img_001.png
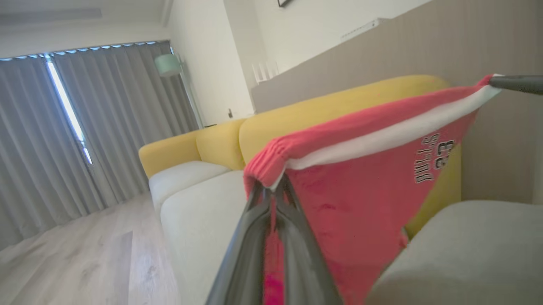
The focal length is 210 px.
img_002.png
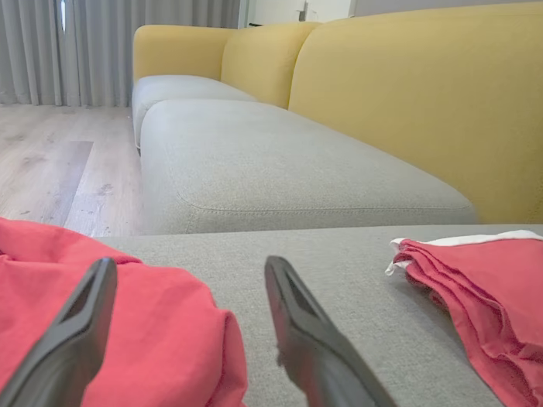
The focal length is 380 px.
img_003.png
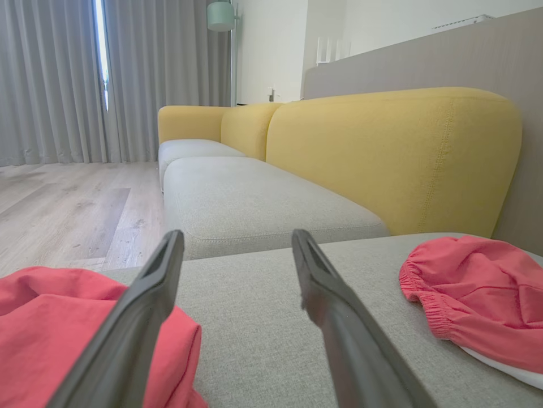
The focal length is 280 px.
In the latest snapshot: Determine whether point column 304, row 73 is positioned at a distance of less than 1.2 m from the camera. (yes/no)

no

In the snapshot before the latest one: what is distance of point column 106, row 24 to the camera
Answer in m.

3.01 m

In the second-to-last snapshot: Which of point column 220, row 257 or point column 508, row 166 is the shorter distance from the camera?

point column 220, row 257

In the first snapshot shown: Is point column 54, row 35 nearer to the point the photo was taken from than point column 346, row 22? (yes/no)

no

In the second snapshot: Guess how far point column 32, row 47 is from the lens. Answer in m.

2.86 m

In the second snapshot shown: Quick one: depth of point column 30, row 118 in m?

2.52 m

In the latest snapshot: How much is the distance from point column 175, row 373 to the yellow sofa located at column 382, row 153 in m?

0.82 m

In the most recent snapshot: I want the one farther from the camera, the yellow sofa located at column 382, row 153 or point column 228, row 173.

point column 228, row 173

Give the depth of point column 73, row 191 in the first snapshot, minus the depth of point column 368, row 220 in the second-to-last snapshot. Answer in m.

1.82 m

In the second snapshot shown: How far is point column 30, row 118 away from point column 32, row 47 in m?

0.77 m

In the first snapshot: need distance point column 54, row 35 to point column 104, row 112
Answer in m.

0.99 m

